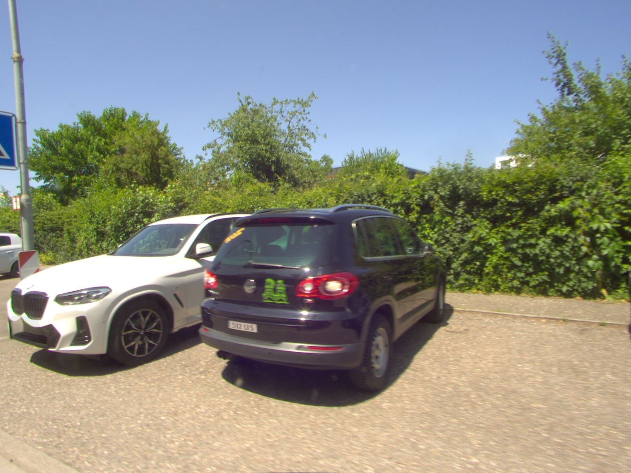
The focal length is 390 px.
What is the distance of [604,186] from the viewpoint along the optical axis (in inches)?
258

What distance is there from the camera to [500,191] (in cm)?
722

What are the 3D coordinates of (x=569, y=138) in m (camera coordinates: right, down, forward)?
(5.37, -2.00, 8.54)

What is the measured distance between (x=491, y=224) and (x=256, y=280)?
18.6 ft

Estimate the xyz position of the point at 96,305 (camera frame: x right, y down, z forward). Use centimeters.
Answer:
(-227, 68, 389)

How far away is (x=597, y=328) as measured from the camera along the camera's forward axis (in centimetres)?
539

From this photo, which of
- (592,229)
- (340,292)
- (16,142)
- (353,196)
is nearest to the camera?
(340,292)

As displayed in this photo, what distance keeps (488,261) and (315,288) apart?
5.55 m

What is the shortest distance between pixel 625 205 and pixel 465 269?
2.66 metres

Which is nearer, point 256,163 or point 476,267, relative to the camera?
point 476,267

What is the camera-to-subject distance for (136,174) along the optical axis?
1716cm

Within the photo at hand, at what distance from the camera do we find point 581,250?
22.4ft

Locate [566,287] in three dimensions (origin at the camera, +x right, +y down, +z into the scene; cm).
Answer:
(432, 84, 690)

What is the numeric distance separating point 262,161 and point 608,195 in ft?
40.6

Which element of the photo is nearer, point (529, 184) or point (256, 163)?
point (529, 184)

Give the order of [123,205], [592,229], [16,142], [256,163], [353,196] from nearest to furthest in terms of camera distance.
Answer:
[16,142] → [592,229] → [353,196] → [123,205] → [256,163]

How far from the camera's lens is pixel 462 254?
25.4 ft

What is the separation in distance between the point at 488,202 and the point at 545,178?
0.98 m

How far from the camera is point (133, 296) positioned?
4173 millimetres

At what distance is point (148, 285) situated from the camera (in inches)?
172

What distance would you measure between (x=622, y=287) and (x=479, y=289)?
7.98 feet

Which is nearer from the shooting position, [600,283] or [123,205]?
[600,283]

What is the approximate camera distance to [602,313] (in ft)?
19.4
